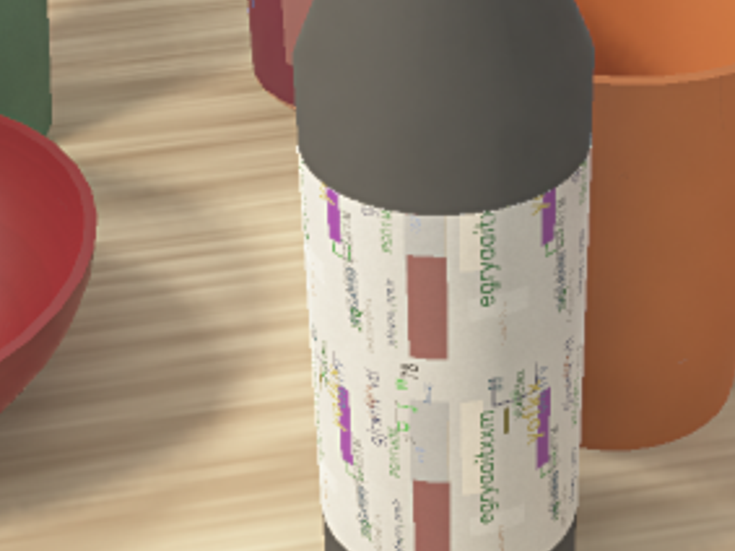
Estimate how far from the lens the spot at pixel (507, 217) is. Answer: 34.0 centimetres
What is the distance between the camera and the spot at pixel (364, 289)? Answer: 35.3 centimetres
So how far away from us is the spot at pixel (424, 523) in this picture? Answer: 38.1 centimetres
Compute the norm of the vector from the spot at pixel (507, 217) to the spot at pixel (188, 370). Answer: 15.5 centimetres
